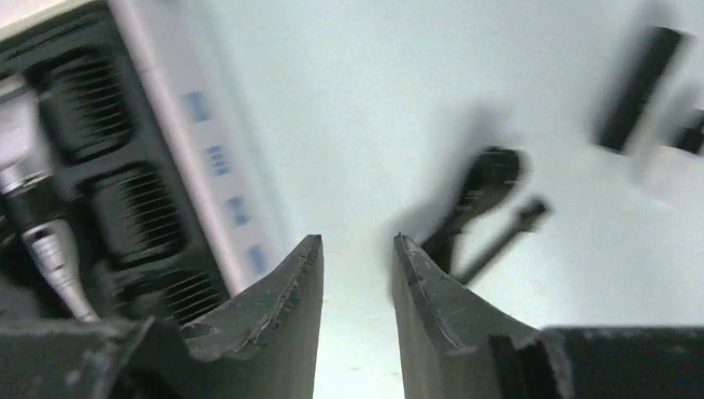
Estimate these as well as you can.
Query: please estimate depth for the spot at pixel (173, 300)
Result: 25.1 cm
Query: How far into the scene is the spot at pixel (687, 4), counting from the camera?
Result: 23.4 cm
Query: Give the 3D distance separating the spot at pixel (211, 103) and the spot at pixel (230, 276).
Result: 9.8 cm
